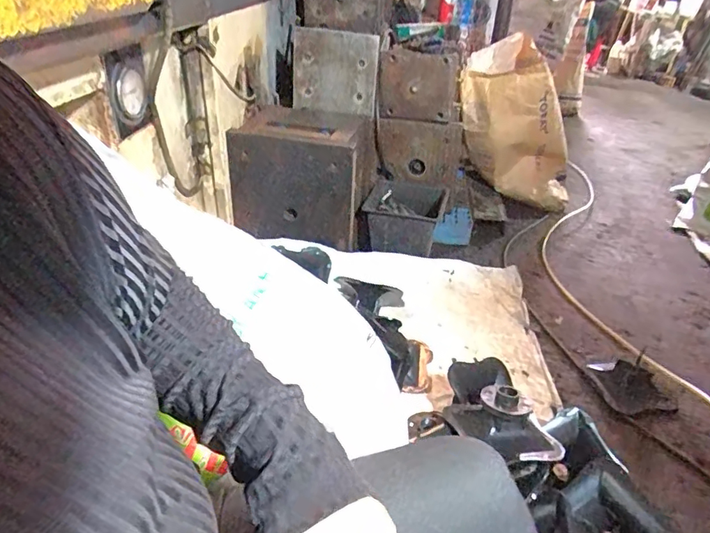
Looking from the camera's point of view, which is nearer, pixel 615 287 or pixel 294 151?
pixel 294 151

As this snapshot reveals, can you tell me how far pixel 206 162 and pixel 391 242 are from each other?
22.90 inches

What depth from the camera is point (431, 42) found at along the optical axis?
166.0cm

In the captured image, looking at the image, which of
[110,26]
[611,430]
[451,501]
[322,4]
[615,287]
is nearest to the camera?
[451,501]

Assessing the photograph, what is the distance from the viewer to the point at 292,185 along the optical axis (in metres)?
1.43

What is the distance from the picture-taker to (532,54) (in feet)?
6.58

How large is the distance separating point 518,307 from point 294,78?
984mm

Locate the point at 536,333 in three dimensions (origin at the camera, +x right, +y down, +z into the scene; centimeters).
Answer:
(51.3, 19.0, 138.4)

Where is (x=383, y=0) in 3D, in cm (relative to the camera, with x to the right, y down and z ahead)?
(10.0, -92.0, 172.6)

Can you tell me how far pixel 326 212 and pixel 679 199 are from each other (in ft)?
5.83

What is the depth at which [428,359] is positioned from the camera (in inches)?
51.01

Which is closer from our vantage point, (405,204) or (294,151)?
(294,151)

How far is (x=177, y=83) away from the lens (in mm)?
1252

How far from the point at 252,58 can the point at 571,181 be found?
1663 mm

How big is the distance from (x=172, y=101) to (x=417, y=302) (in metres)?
0.83

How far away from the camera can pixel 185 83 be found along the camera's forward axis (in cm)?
130.3

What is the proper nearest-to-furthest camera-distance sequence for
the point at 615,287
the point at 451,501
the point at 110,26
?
the point at 451,501
the point at 110,26
the point at 615,287

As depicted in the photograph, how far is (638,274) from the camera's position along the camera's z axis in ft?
5.42

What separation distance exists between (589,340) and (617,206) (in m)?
1.08

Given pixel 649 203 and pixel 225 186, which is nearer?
pixel 225 186

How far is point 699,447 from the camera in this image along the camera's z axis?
106.0 cm

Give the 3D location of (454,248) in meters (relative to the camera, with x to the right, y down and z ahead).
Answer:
(0.347, -0.064, 1.718)

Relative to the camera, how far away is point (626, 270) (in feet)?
5.53
